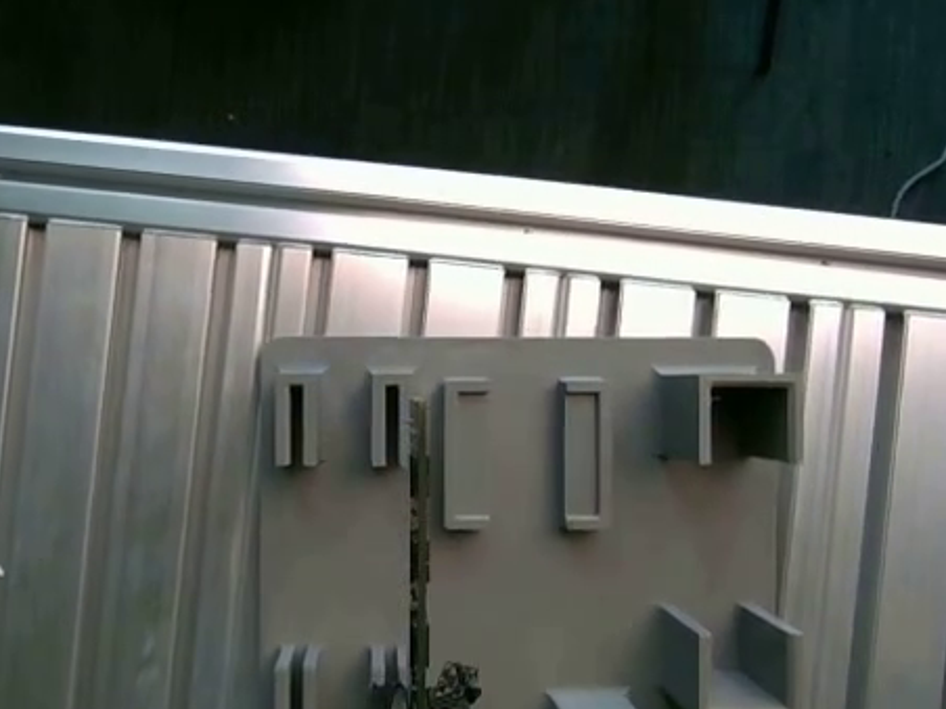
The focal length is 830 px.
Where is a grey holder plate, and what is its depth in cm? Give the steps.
Pixel: (603, 546)
Edge pixels: (259, 567), (774, 572)
Size in pixels = sqrt((774 - 259)**2 + (572 - 567)**2) = 515 px
Physical size ~ 20.7 cm
Distance from the camera = focal length * physical size / size in pixels = 830 * 20.7 / 515 = 33.4 cm
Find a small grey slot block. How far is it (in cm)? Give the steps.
Pixel: (752, 693)
Edge pixels: (662, 666), (796, 666)
Size in pixels = 796 - 662 = 134 px
Physical size ~ 4.7 cm
Distance from the camera = focal length * physical size / size in pixels = 830 * 4.7 / 134 = 29.1 cm
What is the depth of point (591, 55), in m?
1.140
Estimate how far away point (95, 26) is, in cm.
114.1
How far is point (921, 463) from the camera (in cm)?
33.9
